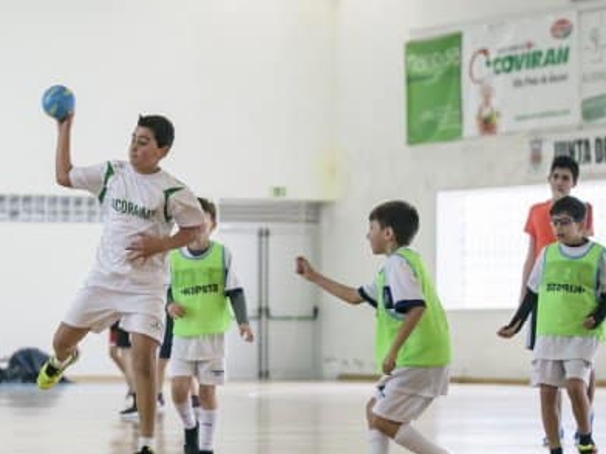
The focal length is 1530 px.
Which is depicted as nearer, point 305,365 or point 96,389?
point 96,389

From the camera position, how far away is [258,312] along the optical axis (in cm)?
3192

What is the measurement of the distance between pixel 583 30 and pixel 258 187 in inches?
301

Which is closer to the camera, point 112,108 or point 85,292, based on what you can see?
point 85,292

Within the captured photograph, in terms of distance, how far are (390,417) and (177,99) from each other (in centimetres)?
2308

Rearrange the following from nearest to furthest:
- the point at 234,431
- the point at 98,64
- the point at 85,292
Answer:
the point at 85,292 → the point at 234,431 → the point at 98,64

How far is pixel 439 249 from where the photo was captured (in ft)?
95.0

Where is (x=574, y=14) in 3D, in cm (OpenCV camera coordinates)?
(476, -373, 2689)

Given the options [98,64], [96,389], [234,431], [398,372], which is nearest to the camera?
[398,372]

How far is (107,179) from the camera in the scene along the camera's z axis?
9.22m

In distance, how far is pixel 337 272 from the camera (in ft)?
104

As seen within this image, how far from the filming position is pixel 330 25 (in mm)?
31773

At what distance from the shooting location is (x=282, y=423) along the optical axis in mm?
15499

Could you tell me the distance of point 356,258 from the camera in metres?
31.0

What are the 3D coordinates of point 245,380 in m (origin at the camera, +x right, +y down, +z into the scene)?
(-1.17, 3.09, 30.61)

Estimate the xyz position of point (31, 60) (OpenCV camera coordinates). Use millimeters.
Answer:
(-5202, -3186, 29288)

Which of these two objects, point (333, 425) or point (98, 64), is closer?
point (333, 425)

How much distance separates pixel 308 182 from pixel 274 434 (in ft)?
58.9

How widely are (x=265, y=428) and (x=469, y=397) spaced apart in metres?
7.71

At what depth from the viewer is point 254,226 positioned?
31.7 meters

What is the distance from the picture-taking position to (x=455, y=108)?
28856mm

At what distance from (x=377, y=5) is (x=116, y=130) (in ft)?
18.9

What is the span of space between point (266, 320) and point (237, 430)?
17550 millimetres
